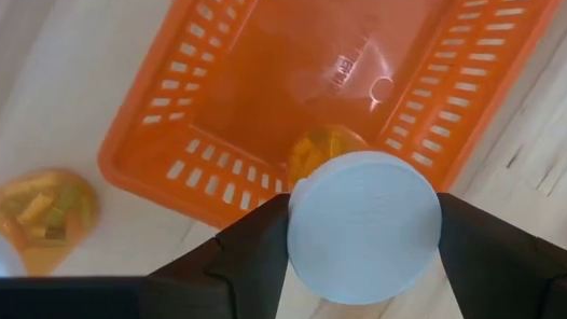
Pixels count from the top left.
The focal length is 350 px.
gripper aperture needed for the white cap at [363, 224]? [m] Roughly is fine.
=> Around 0.04 m, I'd say.
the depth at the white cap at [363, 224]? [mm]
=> 94 mm or so.
